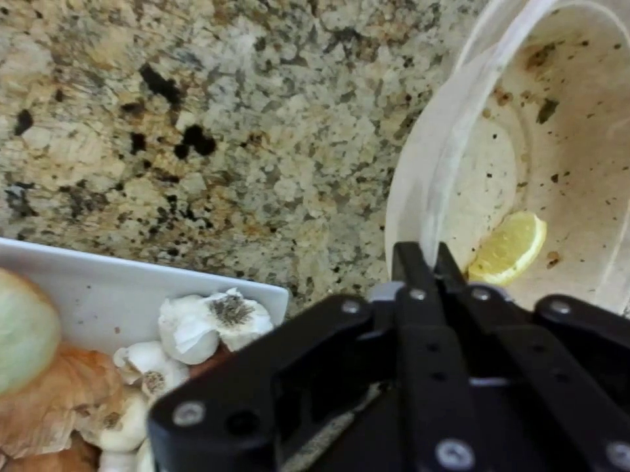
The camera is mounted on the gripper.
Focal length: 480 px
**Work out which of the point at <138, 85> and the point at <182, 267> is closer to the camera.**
The point at <138, 85>.

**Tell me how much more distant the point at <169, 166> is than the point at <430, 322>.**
Approximately 222 millimetres.

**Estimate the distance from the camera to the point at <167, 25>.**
Approximately 302 millimetres.

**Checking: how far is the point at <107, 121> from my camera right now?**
Approximately 321 millimetres.

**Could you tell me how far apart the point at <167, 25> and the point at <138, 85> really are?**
Approximately 42 millimetres.

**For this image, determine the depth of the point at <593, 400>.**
Approximately 78 millimetres.

